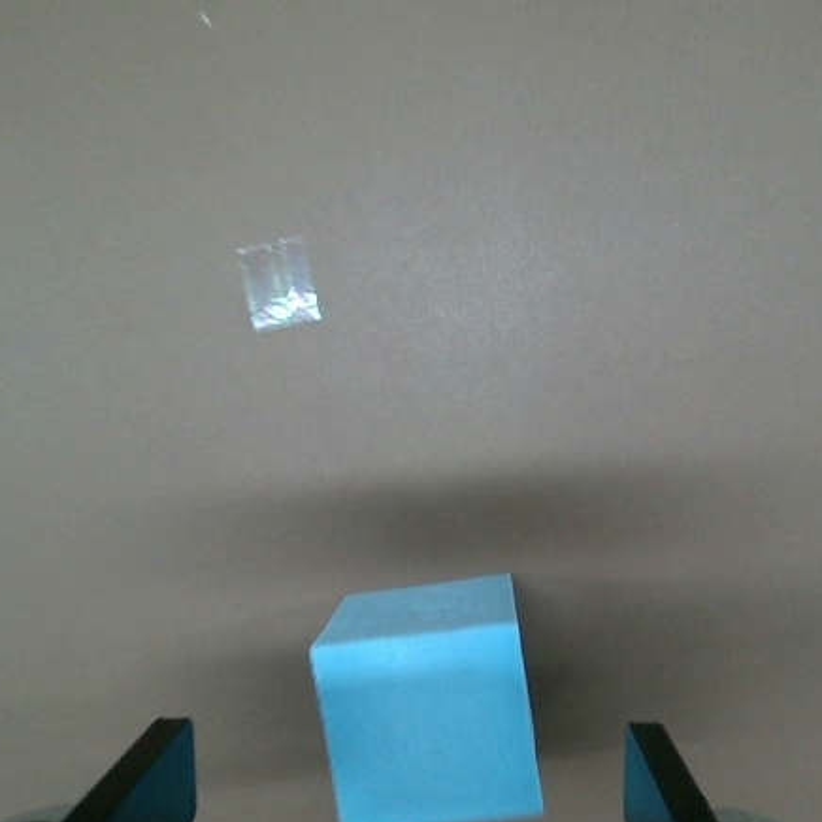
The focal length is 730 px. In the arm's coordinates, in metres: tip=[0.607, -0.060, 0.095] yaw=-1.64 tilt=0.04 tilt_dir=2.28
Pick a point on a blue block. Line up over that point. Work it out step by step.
Blue block: at (421, 683)
Where the gripper would land: (421, 688)
Error right in the picture ≈ 0.000 m
Error up in the picture ≈ 0.001 m
Picture right, in the arm's axes = (cos(yaw), sin(yaw)) = (cos(-1.64), sin(-1.64)) = (-0.069, -0.998)
Picture up, in the arm's axes = (-sin(yaw), cos(yaw)) = (0.998, -0.069)
Move = error right · picture right + error up · picture up = 0.000 · (-0.069, -0.998) + 0.001 · (0.998, -0.069) = (0.001, 0.000) m
Target = tip + move = (0.607, -0.060) + (0.001, 0.000) = (0.608, -0.060) m
Distance to move = √(0.001² + 0.000²) = 0.001 m
Lined up before moving (within 0.02 m)? 0.001 < 0.02, so yes
